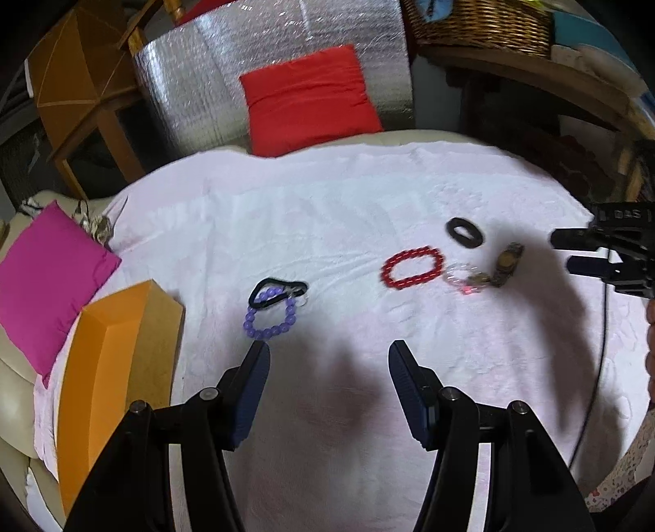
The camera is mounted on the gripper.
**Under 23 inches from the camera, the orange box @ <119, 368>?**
Yes

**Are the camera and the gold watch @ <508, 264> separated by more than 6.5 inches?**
Yes

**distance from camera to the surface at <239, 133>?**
32.9 inches, roughly.

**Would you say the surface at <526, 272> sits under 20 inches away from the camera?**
Yes

